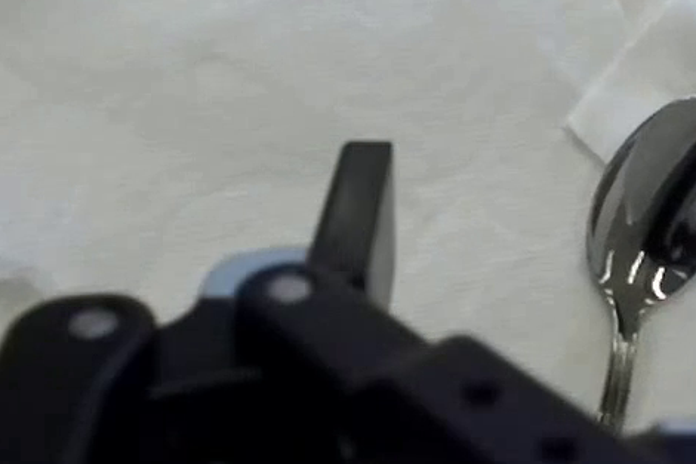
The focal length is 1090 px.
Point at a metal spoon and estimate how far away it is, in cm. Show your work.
Pixel: (665, 190)
Edges: (588, 228), (689, 278)
Apparent span = √((689 − 588)² + (278 − 228)²) = 113 px
True span ≈ 3.0 cm
Distance from the camera = focal length × true span / apparent span = 1090 × 3.0 / 113 = 28.9 cm
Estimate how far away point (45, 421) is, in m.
0.09
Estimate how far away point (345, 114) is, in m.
0.26
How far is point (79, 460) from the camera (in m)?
0.09
